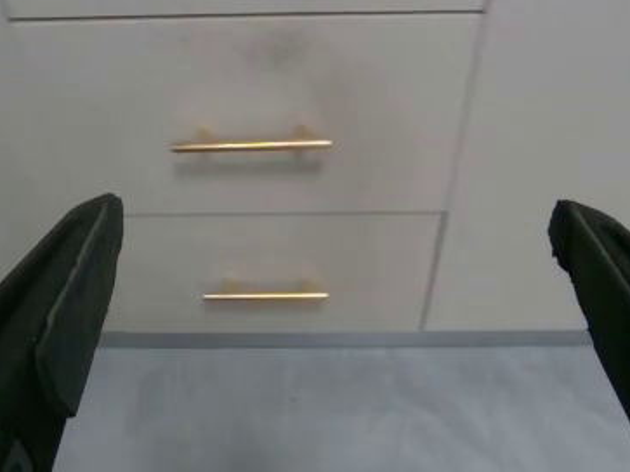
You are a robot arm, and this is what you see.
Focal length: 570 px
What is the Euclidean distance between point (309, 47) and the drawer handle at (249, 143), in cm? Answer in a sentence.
The distance from point (309, 47) to the drawer handle at (249, 143) is 11.2 cm.
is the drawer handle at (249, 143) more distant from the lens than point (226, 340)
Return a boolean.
false
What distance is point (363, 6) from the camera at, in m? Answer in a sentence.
The depth of point (363, 6) is 0.464 m.
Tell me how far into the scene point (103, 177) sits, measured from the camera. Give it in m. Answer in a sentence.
Point (103, 177) sits 0.588 m from the camera.
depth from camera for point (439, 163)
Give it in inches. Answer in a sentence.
From the viewpoint of this photo, point (439, 163) is 23.0 in away.
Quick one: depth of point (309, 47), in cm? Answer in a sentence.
The z-distance from the camera to point (309, 47) is 48.8 cm.
